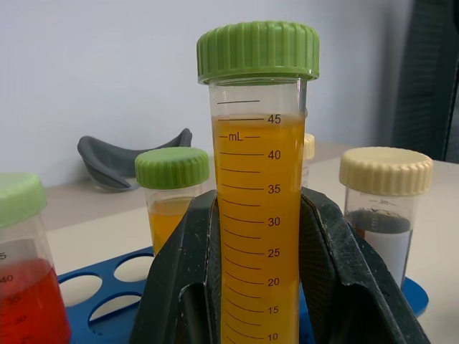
What is the true length of the green cap seen at x=255, y=48, not its size in pixels in cm? 3.3cm.
Find the true width of the green cap seen at x=255, y=48. (in cm) 1.3cm.
Report the point-to-point distance between the cream cap seen at x=383, y=171 and the green cap seen at x=255, y=48. (in cm) 9.7cm.
What's the depth to the green cap seen at x=255, y=48 in cm? 6.9cm.
Range to the cream cap seen at x=383, y=171 in cm? 13.3cm.
